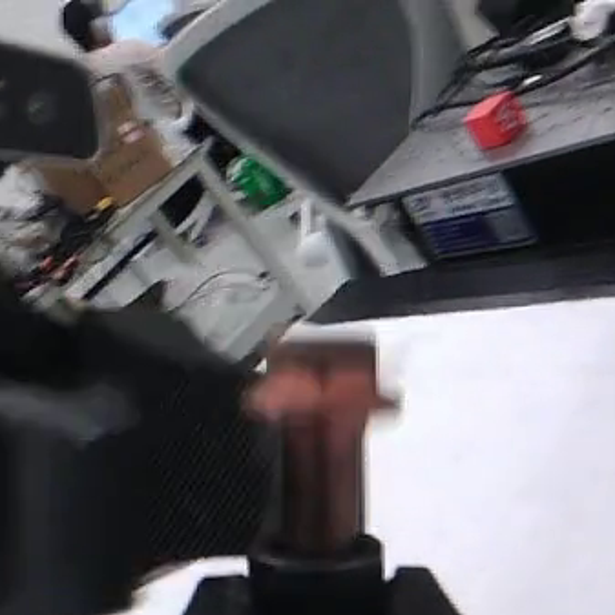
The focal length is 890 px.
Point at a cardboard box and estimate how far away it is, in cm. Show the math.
Location: (130, 165)
Edge pixels: (65, 199), (143, 120)
Size in pixels = √((143 − 65)² + (199 − 120)²) = 111 px
True size ≈ 34.4 cm
Depth = focal length × true size ÷ size in pixels = 890 × 34.4 ÷ 111 = 275.8 cm
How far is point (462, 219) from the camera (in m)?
0.76
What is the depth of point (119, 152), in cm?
259.5
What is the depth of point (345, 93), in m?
1.17
